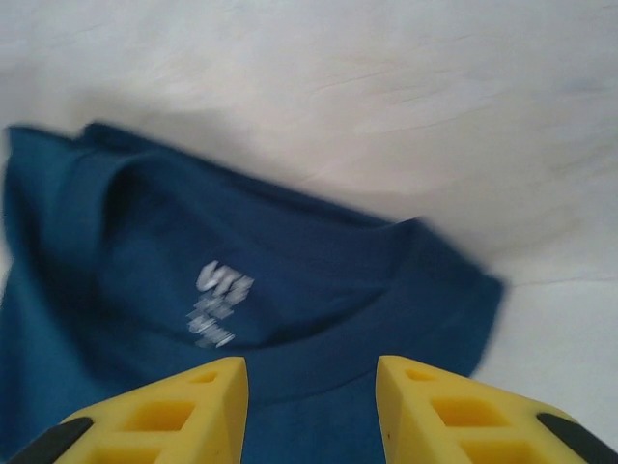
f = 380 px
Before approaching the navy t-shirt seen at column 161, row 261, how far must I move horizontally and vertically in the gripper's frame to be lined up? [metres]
0.072 m to the left and 0.022 m down
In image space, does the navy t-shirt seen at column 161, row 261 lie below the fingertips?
no
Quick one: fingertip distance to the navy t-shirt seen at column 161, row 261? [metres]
0.120 m
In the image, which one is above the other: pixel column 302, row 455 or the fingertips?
the fingertips
